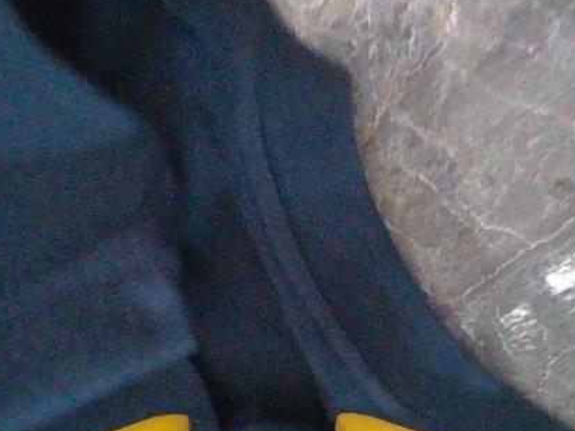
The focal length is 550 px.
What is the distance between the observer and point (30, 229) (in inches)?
6.18

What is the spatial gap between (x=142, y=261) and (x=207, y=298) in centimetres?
2.1

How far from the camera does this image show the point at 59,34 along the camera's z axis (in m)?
0.14

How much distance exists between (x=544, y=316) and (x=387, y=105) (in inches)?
2.73

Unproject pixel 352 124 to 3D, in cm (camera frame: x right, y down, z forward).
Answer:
(1.6, -2.3, 14.0)

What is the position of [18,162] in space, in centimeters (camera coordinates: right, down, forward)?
(-7.7, -1.5, 15.3)

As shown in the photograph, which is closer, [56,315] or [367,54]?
[367,54]

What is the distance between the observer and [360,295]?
0.15 metres

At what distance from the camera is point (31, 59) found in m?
0.14

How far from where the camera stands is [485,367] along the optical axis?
0.15 meters

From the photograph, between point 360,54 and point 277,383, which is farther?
point 277,383

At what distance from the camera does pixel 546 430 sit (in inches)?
6.04

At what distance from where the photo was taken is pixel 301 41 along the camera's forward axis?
0.449 ft

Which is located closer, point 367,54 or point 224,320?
point 367,54

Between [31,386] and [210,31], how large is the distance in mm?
117

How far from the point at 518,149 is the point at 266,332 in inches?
3.20

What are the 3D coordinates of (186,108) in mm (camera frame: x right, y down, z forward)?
(-27, -28, 146)

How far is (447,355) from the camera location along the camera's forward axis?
15.1 centimetres

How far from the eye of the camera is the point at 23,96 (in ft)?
0.48

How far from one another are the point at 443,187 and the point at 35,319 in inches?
4.86

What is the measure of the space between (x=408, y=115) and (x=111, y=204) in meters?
0.08
